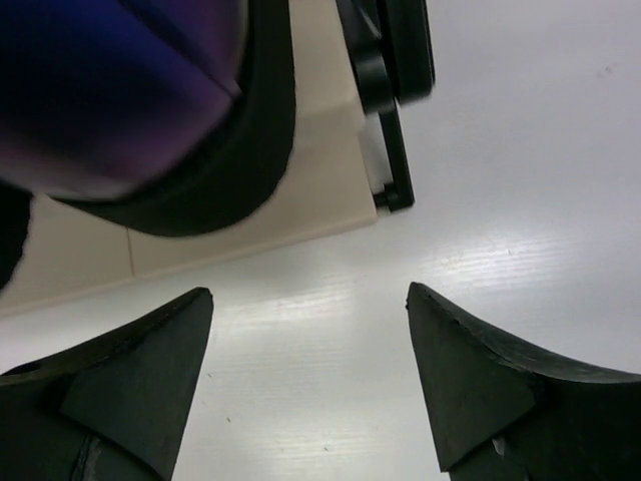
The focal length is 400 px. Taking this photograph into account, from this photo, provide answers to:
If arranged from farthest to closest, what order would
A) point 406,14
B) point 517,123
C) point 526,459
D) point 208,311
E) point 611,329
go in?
point 517,123 > point 611,329 > point 208,311 > point 406,14 > point 526,459

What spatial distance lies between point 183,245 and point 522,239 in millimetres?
292

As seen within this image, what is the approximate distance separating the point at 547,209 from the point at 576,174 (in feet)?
0.124

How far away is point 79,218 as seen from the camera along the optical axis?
37.7cm

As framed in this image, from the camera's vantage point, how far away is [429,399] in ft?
0.402

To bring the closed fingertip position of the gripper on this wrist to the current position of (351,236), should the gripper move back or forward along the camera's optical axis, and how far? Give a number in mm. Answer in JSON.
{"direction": "forward", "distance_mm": 205}

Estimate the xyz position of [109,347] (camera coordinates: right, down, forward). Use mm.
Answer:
(-48, 23, 88)

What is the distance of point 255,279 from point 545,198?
0.260 m

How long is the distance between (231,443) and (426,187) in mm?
286

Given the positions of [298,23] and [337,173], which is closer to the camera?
[298,23]

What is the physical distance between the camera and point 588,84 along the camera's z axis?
1.091ft

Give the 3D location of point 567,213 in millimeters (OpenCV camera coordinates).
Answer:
(202, -24, 324)

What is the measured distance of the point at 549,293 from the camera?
0.319 meters

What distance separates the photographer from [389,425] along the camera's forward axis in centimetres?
33.1

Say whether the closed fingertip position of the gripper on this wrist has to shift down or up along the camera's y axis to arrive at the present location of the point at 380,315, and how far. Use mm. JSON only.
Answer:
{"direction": "down", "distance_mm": 43}

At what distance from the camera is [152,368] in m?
0.098

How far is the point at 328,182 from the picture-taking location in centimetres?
33.6

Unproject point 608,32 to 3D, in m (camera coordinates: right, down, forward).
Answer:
(0.244, -0.180, 0.335)

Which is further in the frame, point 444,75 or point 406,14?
point 444,75

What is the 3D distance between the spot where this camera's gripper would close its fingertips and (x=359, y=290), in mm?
203

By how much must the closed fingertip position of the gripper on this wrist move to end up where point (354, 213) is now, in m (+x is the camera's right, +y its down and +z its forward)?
(0.031, -0.044, 0.181)

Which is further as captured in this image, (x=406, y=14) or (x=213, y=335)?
(x=213, y=335)

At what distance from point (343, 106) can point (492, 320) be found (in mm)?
262

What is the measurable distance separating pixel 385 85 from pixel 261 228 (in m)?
0.227

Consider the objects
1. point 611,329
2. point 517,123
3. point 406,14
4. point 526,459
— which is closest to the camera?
point 526,459

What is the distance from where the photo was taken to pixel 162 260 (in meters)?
0.358

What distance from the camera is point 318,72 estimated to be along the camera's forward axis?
12.8cm
